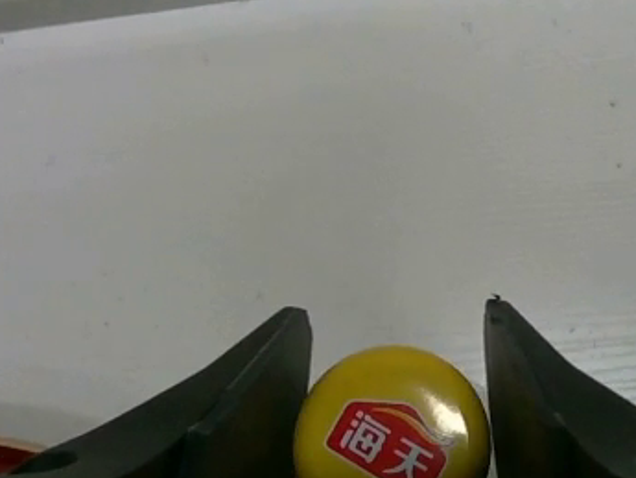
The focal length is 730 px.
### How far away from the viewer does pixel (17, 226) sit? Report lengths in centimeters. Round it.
37 centimeters

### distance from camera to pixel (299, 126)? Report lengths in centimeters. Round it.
36 centimeters

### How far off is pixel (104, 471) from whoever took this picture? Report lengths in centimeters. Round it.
7 centimeters

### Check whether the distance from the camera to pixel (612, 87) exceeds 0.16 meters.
yes

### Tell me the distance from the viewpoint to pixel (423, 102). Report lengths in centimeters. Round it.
35 centimeters

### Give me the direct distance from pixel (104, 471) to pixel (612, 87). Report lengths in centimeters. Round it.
32 centimeters

